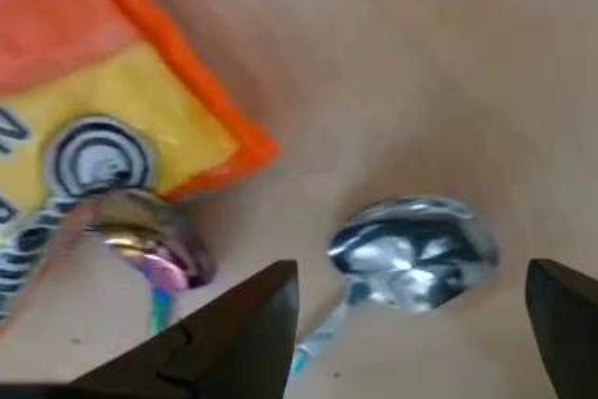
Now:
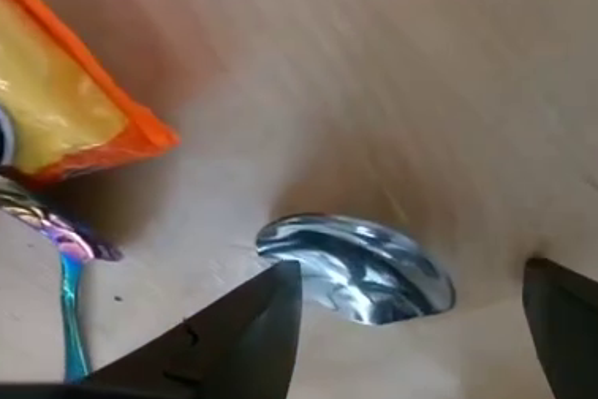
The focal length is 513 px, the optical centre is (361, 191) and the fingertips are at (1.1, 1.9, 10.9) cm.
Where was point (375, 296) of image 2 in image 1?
[434, 275]
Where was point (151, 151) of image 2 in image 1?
[257, 165]
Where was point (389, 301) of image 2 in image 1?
[443, 279]
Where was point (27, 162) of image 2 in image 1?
[161, 184]
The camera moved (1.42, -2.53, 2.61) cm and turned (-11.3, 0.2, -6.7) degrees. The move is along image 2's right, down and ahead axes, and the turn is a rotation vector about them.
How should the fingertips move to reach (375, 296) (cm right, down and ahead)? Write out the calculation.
In image 1: (434, 275)
Lens distortion: small
Corrected for the turn = (434, 275) rotated by (11.3, -0.2, 6.7) degrees = (427, 181)
Parallax in y = 181 - 296 = -115 px
Pixels from centre = 181 - 191 = -10 px
Depth = (focal length · move down - pixels from centre · move ahead) / parallax = (513 · (-2.53) - (-10) · 2.61) / (-115) = (-1297.89 - (-26.1)) / (-115) = -1271.79 / (-115) = 11.1 cm
Right of the camera = (x - centre x) · depth / focal length = (375 - 361) · 11.1 / 513 = 0.3 cm
Down from the camera = (y - centre y) · depth / focal length = (296 - 191) · 11.1 / 513 = 2.3 cm
Offset = (right, down, depth) - fingertips = (0.3, 2.3, 11.1) - (1.1, 1.9, 10.9) = (-0.8, 0.4, 0.2) cm
Between the fingers? yes
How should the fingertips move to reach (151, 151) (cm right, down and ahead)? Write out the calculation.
In image 1: (257, 165)
Lens distortion: small
Corrected for the turn = (257, 165) rotated by (11.3, -0.2, 6.7) degrees = (262, 49)
Parallax in x = 262 - 151 = 111 px
Pixels from centre = 262 - 361 = -99 px
Depth = (focal length · move right - pixels from centre · move ahead) / parallax = (513 · 1.42 - (-99) · 2.61) / 111 = (728.46 - (-258.39)) / 111 = 986.85 / 111 = 8.9 cm
Right of the camera = (x - centre x) · depth / focal length = (151 - 361) · 8.9 / 513 = -3.6 cm
Down from the camera = (y - centre y) · depth / focal length = (151 - 191) · 8.9 / 513 = -0.7 cm
Offset = (right, down, depth) - fingertips = (-3.6, -0.7, 8.9) - (1.1, 1.9, 10.9) = (-4.7, -2.6, -2.0) cm
Between the fingers? no
